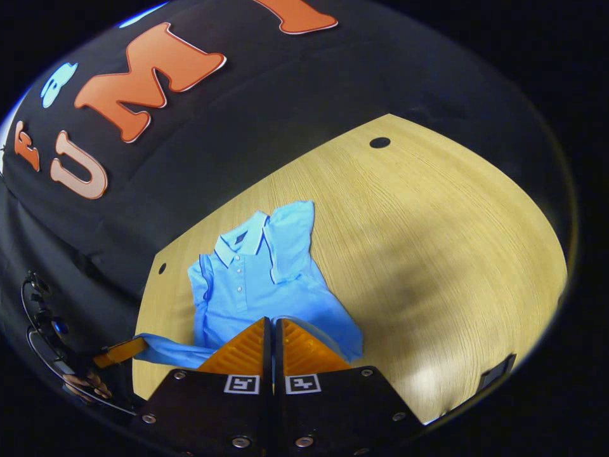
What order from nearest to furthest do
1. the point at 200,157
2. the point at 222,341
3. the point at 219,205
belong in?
the point at 222,341, the point at 200,157, the point at 219,205

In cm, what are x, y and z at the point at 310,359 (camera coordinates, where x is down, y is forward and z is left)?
(7.6, 8.5, -0.7)

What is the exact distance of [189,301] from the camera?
38.9 cm

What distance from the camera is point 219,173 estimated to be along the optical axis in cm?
52.1

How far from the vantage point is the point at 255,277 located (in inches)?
13.70

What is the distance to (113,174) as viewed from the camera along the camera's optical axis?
14.73 inches

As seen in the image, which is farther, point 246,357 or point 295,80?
point 295,80

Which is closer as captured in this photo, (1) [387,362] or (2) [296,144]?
(1) [387,362]

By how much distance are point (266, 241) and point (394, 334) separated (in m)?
0.283

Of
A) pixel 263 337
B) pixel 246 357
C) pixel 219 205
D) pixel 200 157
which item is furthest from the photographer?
pixel 219 205

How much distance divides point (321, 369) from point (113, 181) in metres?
0.702

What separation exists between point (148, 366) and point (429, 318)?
61.7 centimetres

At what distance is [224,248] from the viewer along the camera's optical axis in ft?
1.430

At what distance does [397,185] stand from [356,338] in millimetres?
281

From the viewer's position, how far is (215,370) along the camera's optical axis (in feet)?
0.222

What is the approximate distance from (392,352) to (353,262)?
0.153m

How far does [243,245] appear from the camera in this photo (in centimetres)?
40.9

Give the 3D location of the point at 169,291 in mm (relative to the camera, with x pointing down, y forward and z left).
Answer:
(205, 463, 378)

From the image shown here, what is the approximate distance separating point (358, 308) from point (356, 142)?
1.436 ft

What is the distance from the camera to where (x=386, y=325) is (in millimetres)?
205

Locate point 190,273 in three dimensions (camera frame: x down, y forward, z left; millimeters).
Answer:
(124, 426, 272)

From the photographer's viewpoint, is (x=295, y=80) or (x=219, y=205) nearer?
(x=295, y=80)

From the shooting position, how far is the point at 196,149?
1.424 feet
